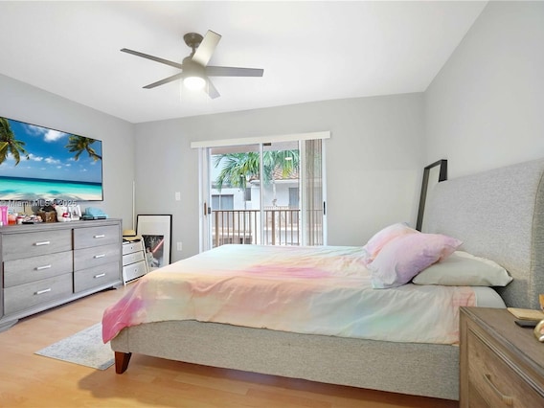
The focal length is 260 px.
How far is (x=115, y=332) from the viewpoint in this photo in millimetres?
1608

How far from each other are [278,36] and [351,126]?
5.54 ft

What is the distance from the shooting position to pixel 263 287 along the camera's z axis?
1.52 m

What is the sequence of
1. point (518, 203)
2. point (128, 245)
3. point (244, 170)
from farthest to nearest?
point (244, 170) → point (128, 245) → point (518, 203)

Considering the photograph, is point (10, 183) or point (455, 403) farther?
point (10, 183)

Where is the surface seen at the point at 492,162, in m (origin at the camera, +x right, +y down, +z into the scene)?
(1.48, -0.28, 1.85)

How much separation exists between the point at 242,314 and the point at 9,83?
3.29m

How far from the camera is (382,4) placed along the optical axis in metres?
1.78

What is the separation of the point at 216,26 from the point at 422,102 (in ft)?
8.42

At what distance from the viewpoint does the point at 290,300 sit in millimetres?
1468

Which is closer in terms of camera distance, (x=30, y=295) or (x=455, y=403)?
(x=455, y=403)

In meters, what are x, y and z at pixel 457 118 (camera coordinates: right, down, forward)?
(1.60, -0.74, 2.36)

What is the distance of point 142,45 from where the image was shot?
7.04 ft

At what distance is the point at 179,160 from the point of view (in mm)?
4024

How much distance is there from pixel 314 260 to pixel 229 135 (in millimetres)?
2424

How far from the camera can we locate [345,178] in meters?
3.48

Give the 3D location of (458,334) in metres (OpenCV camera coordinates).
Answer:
(0.87, 0.62, 1.28)

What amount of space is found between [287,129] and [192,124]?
4.82 feet

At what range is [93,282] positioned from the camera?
9.85 feet

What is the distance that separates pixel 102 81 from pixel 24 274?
206 centimetres

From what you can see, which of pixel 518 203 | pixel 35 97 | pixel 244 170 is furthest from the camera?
pixel 244 170

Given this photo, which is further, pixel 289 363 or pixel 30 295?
pixel 30 295

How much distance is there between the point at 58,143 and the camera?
2.97m
